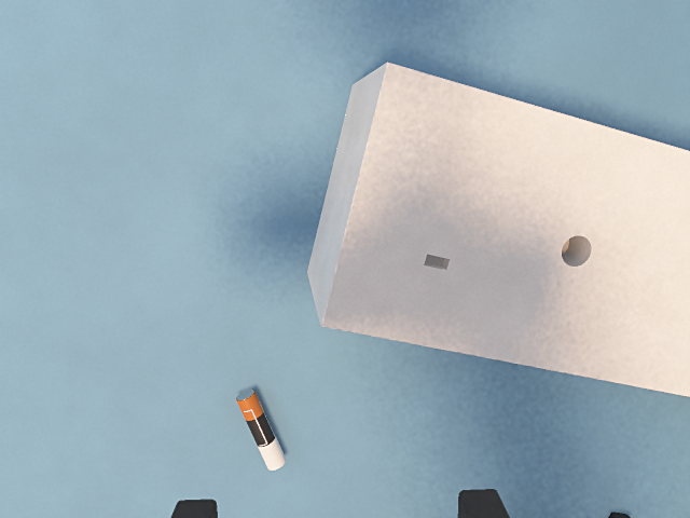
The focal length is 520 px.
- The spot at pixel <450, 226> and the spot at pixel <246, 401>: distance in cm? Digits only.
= 14
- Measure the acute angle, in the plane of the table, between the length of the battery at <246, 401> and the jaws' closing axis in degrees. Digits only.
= 71
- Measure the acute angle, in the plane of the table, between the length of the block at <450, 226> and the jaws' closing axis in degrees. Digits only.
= 15
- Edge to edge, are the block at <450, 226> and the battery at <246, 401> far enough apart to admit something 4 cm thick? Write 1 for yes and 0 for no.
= 1
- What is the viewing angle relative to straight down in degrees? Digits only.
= 15
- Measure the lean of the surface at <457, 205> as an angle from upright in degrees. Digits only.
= 90
